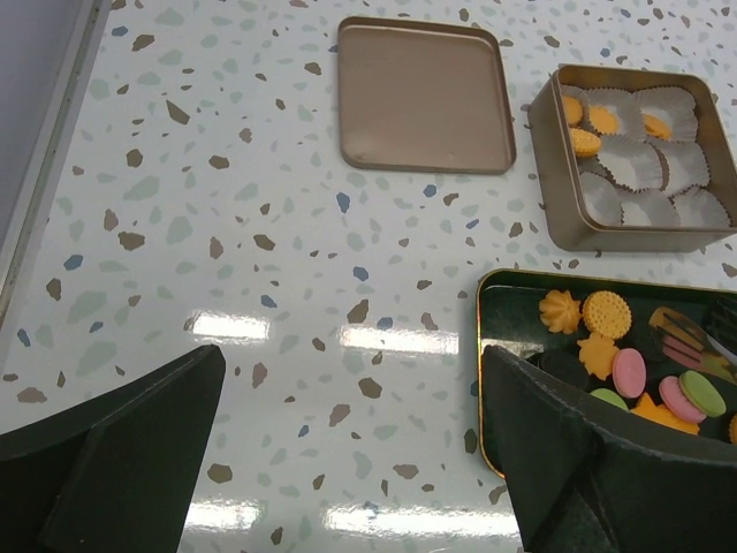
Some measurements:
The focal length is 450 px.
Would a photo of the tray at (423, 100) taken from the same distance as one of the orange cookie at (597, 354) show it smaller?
No.
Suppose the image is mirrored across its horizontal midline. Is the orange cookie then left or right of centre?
Right.
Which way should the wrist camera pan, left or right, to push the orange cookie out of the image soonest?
Left.
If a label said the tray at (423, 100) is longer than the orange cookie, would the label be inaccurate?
No.
